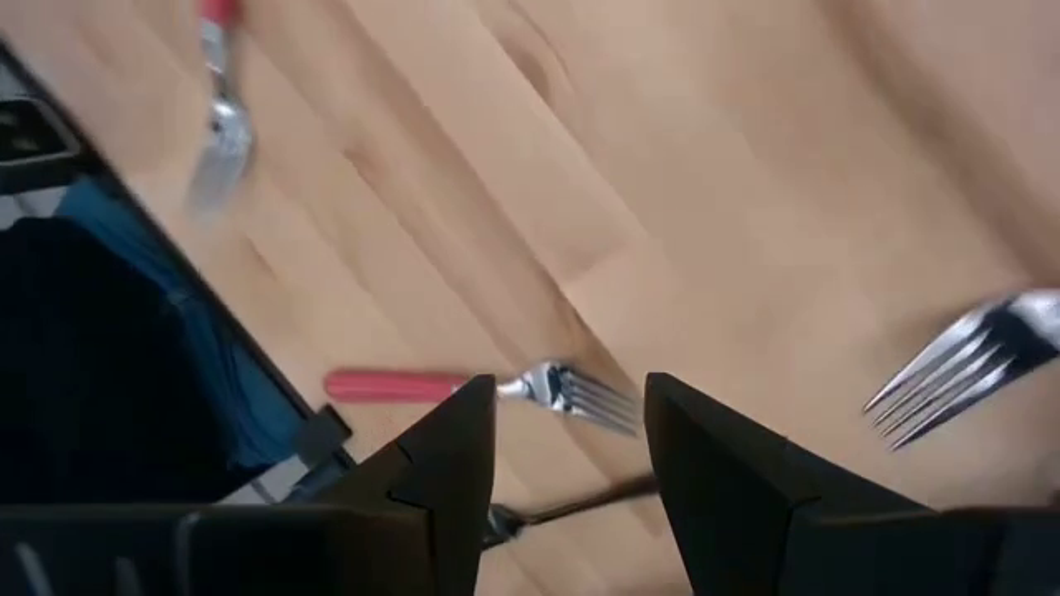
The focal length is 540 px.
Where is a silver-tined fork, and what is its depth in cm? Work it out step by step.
Position in the image: (999, 341)
Edge pixels: (948, 328), (988, 395)
Size in the image = √((988 - 948)² + (395 - 328)²) = 78 px
Actual size ≈ 2.6 cm
Depth = focal length × actual size / size in the image = 540 × 2.6 / 78 = 18.0 cm
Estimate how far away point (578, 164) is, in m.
0.20
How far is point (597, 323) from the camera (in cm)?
22.7
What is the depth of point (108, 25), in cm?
28.2
